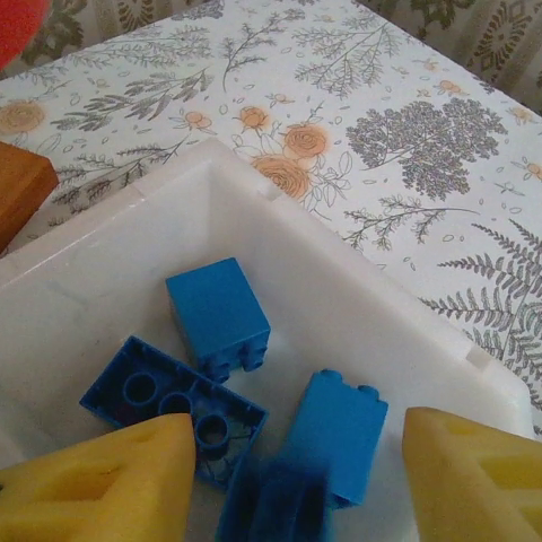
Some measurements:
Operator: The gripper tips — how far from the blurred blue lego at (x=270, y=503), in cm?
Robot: approx. 6.0 centimeters
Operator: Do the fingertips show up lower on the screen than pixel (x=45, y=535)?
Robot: no
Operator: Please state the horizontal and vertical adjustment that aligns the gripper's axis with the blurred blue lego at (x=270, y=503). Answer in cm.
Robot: left by 0.8 centimeters and down by 5.5 centimeters
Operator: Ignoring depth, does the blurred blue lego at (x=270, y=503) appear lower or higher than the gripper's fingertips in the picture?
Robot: lower
